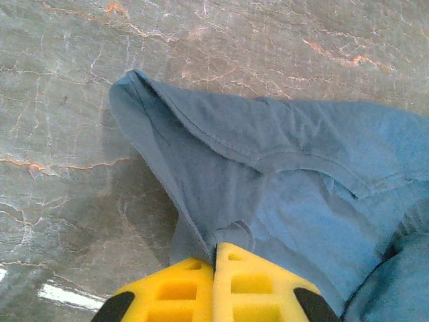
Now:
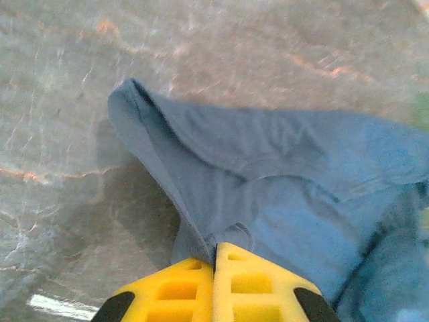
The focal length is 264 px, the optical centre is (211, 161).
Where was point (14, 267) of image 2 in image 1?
[19, 262]
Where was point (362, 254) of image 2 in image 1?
[381, 254]
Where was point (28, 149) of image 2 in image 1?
[33, 139]
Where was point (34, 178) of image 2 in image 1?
[40, 169]
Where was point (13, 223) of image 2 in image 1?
[17, 216]
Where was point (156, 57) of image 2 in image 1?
[168, 42]
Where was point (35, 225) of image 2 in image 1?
[41, 218]
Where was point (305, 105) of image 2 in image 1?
[323, 96]
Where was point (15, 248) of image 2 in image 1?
[20, 242]
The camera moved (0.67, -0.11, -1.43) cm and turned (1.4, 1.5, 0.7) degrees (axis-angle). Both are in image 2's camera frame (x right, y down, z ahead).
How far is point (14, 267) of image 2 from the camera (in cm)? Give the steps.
Match in image 1: (19, 262)
Lens distortion: small
Without the rotation = (19, 262) rotated by (-1.4, -1.5, -0.7) degrees = (8, 274)
Shift in y = 274 − 267 = 7 px, too small to triangulate
Depth by eye ≈ 20.0 cm
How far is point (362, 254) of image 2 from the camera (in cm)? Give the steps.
Match in image 1: (381, 254)
Lens distortion: small
Without the rotation = (381, 254) rotated by (-1.4, -1.5, -0.7) degrees = (374, 258)
Shift in x = 374 − 362 = 12 px
Pixels from centre = 374 − 211 = 163 px
Depth = (focal length × move right − pixels from centre × move ahead) / shift = (264 × 0.67 − 163 × (-1.43)) / 12 = (176.88 − (-233.09)) / 12 = 409.97 / 12 = 34.2 cm
